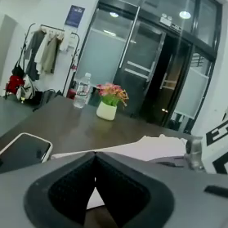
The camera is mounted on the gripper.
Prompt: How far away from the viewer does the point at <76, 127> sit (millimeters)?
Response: 447

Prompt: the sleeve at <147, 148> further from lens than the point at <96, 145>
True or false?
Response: True

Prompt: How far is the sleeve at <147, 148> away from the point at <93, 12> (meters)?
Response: 2.776

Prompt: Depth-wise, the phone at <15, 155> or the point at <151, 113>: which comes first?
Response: phone at <15, 155>

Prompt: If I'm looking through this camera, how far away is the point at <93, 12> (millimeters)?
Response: 2026

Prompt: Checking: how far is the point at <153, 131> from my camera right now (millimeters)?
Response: 761

